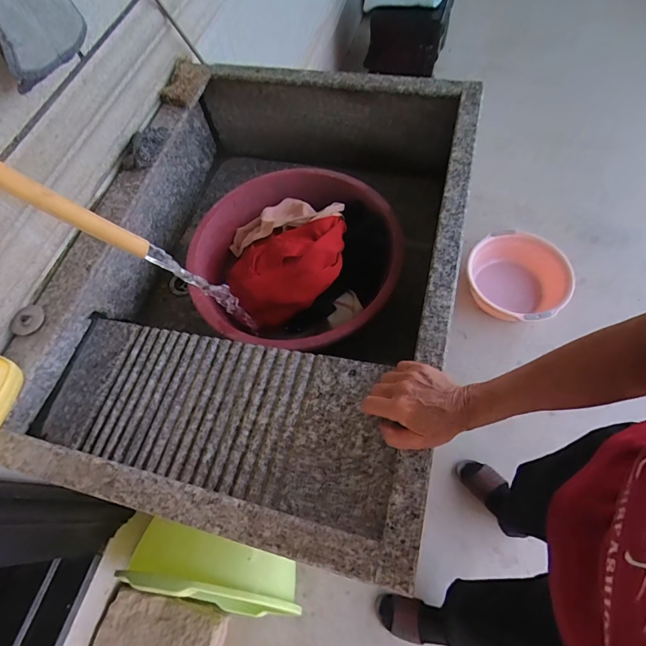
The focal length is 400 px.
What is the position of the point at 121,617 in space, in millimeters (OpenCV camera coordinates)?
(-476, 696, 939)

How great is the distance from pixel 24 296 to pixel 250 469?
41.0 cm

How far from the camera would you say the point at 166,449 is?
549 mm

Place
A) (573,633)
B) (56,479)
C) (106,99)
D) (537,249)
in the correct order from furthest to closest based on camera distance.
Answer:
(537,249), (106,99), (56,479), (573,633)

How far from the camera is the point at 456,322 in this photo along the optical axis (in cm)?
136.9

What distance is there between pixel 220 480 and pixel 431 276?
38.9 cm

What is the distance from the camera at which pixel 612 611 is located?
0.29 metres

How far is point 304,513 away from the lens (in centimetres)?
46.8

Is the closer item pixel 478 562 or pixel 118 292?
pixel 118 292

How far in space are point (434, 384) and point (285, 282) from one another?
29.1 centimetres

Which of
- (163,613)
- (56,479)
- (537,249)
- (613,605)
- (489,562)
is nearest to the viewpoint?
(613,605)

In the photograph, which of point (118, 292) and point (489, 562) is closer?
point (118, 292)

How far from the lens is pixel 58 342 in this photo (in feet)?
2.06

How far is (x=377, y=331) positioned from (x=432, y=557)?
2.302 feet

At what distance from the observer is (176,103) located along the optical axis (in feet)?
2.43

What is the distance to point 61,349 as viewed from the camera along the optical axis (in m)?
0.64

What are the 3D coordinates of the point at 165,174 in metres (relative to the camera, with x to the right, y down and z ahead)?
(-0.318, -0.299, 0.797)

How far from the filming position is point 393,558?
40.7 cm

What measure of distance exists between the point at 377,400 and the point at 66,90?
0.62 meters

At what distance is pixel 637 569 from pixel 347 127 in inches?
32.75

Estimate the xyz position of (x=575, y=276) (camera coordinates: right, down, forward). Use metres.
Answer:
(0.857, -0.157, 1.364)

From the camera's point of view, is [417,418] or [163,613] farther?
[163,613]

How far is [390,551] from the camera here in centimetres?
41.0
